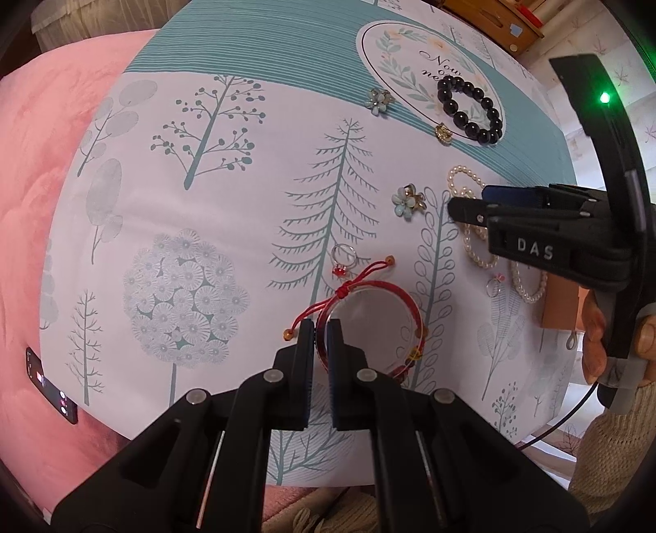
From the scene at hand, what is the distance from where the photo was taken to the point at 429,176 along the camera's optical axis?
0.593ft

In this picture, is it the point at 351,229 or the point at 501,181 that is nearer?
the point at 351,229

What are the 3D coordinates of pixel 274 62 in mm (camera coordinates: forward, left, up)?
(168, 40, 170)

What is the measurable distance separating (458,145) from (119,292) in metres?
0.302

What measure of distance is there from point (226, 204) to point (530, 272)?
0.948ft

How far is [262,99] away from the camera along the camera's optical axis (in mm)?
162

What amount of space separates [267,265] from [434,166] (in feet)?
0.499

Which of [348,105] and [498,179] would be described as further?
[498,179]

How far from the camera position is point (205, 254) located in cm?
14.6

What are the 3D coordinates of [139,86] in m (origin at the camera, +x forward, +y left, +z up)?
(0.143, 0.167, 0.157)

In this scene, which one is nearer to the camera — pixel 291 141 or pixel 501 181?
pixel 291 141

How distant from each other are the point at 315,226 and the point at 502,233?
111 mm

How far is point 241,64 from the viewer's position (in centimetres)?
16.2

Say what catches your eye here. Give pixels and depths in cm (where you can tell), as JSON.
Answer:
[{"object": "pearls", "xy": [478, 246], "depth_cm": 18.3}, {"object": "phone", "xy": [51, 386]}, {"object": "red bangle", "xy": [404, 301]}, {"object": "pink blanket", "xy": [37, 164]}, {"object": "tree-printed cloth", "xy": [205, 185], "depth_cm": 14.9}]

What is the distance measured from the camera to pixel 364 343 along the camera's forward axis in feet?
0.519

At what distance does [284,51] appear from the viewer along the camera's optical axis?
171 millimetres

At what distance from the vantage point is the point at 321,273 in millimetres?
158

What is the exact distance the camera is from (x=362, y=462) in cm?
14.6
